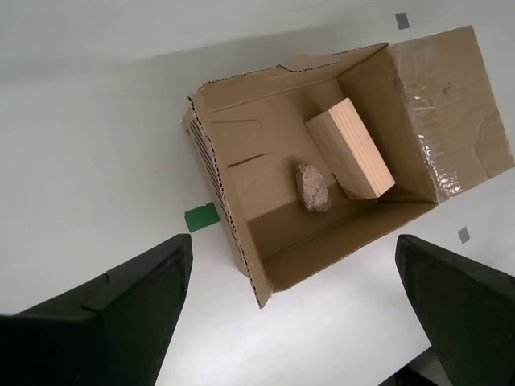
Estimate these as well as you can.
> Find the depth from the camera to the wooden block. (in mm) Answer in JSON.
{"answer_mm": 377}
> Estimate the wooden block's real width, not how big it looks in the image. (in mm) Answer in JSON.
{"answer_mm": 65}
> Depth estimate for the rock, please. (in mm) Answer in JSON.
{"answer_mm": 398}
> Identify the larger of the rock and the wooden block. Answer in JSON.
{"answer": "wooden block"}
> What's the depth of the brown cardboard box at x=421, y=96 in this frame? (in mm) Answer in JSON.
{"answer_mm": 352}
